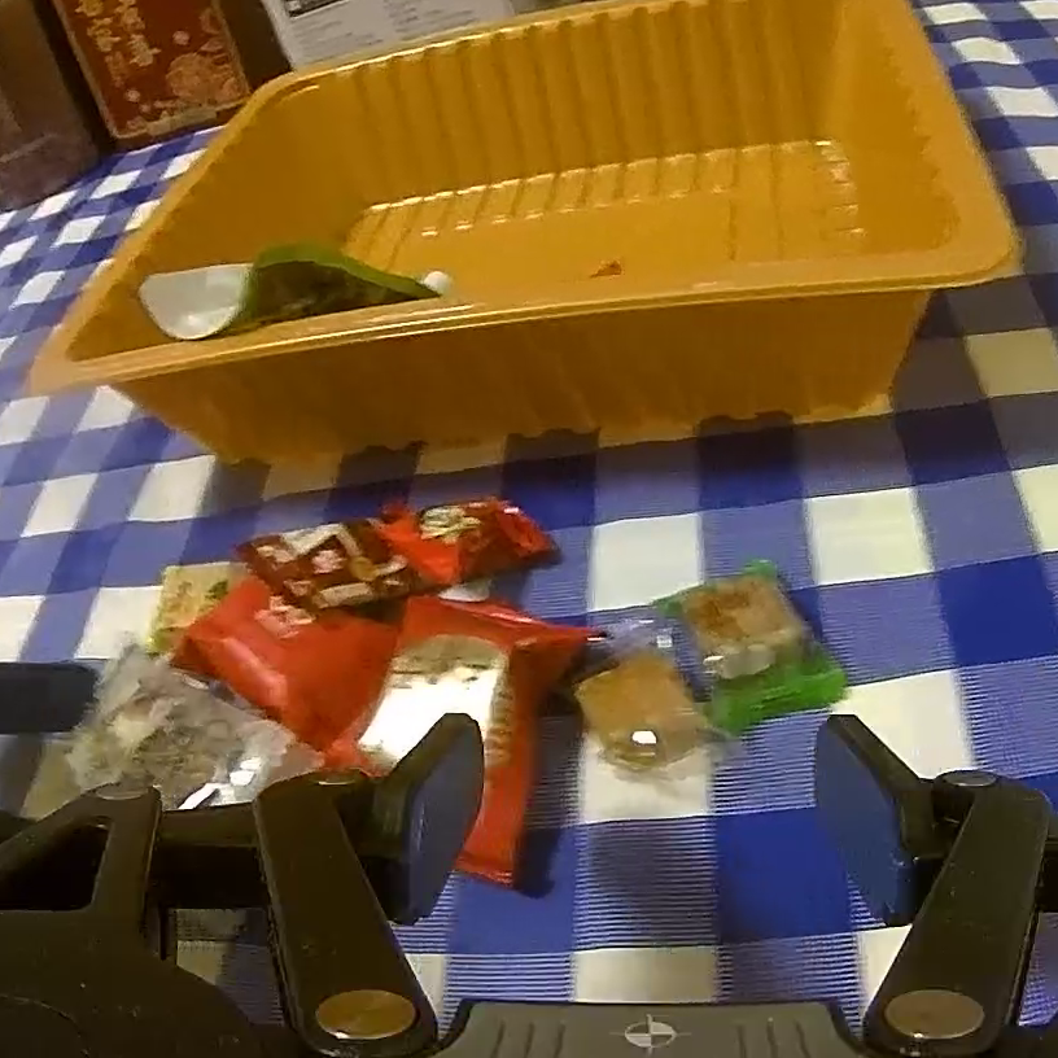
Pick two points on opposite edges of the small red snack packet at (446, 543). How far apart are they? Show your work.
Real size ≈ 3.9 cm
Edges: (392, 548), (547, 535)
Apparent size = √((547 − 392)² + (548 − 535)²) = 156 px
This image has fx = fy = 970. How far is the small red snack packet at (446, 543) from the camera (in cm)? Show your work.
Distance from the camera = focal length × real size / apparent size = 970 × 3.9 / 156 = 24.2 cm
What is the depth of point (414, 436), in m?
0.28
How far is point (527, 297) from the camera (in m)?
0.22
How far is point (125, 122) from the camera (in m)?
0.52
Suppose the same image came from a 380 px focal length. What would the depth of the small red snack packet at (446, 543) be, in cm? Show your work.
Distance from the camera = focal length × real size / apparent size = 380 × 3.9 / 156 = 9.5 cm
